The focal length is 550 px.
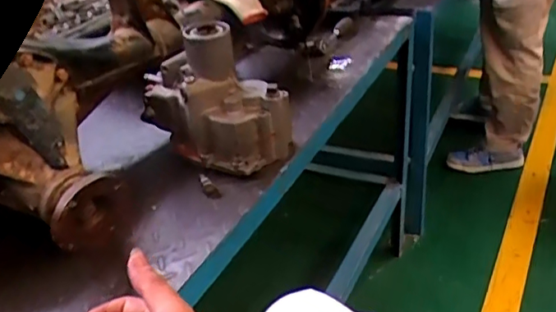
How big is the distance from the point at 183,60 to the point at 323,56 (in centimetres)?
35.8

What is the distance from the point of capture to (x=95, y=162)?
0.810 m

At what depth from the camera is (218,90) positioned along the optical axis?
718 millimetres

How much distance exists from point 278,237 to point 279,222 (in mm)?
40

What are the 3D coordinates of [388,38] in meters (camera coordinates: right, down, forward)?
(0.214, -0.227, 1.059)

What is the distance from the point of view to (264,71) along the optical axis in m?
1.059

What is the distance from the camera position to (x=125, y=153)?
0.814 meters

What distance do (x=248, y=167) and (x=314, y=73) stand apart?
0.949 feet

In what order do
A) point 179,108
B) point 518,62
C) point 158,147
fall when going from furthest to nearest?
point 518,62
point 158,147
point 179,108

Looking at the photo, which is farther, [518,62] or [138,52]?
[518,62]

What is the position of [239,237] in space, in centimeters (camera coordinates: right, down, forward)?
(-4.8, 10.1, 67.9)

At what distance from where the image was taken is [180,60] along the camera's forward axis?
71.7 cm

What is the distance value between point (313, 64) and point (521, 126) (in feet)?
3.042

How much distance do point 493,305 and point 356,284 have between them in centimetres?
34.8

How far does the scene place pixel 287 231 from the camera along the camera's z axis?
1489mm

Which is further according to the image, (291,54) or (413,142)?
(413,142)

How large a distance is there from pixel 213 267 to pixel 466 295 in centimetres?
105.5

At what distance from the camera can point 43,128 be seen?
61.8 cm

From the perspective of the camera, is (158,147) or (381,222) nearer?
(158,147)

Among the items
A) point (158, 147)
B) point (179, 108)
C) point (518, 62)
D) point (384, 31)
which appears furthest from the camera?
point (518, 62)

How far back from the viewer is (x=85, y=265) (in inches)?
25.66

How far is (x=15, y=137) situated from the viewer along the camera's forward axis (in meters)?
0.622

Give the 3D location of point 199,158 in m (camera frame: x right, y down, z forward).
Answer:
(-0.107, 0.003, 0.755)
